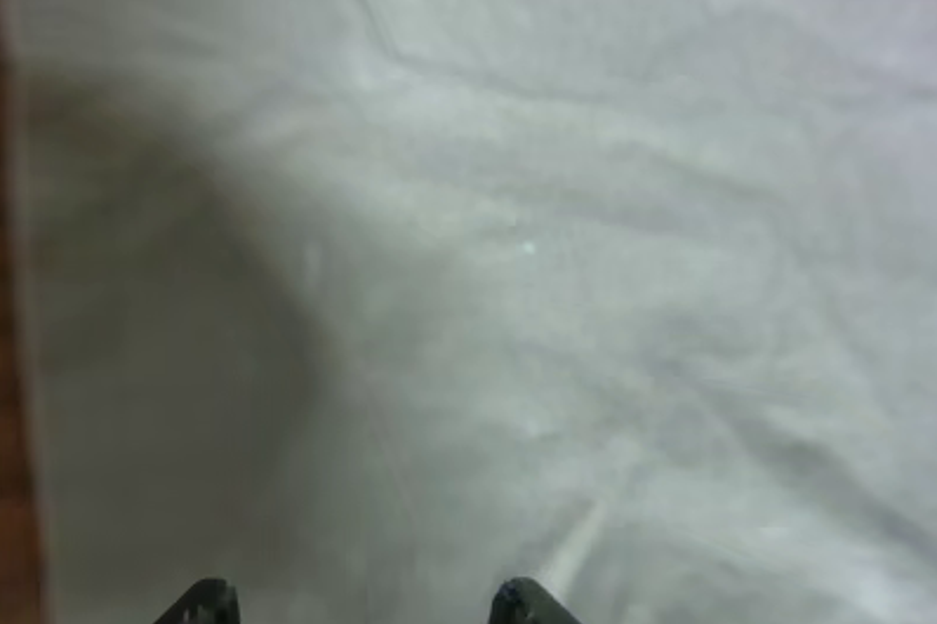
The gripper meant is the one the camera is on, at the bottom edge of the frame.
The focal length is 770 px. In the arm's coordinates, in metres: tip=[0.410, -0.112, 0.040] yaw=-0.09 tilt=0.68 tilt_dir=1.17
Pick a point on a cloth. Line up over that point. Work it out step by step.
Cloth: pixel (549, 274)
Going straight down, the gripper lands at: (305, 579)
Gap right in the picture ≈ 0.049 m
Gap up in the picture ≈ 0.061 m
Picture right, in the arm's axes = (cos(yaw), sin(yaw)) = (cos(-0.09), sin(-0.09)) = (0.996, -0.090)
Picture up, in the arm's axes = (-sin(yaw), cos(yaw)) = (0.090, 0.996)
Move = gap right × picture right + gap up × picture up = 0.049 × (0.996, -0.090) + 0.061 × (0.090, 0.996) = (0.054, 0.056) m
Goal = tip + move = (0.410, -0.112) + (0.054, 0.056) = (0.464, -0.056) m
Length of the move = √(0.054² + 0.056²) = 0.078 m
Lined up already (within 0.02 m)? 0.078 ≥ 0.02, so no
